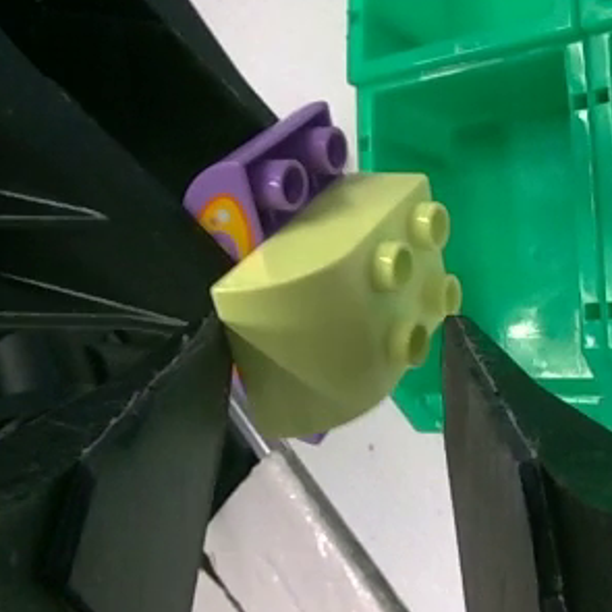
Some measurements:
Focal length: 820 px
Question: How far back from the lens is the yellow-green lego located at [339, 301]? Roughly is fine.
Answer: Around 14 cm.

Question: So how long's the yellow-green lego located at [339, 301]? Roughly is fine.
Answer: close to 5 cm

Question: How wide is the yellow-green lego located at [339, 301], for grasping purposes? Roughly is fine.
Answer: 3 cm

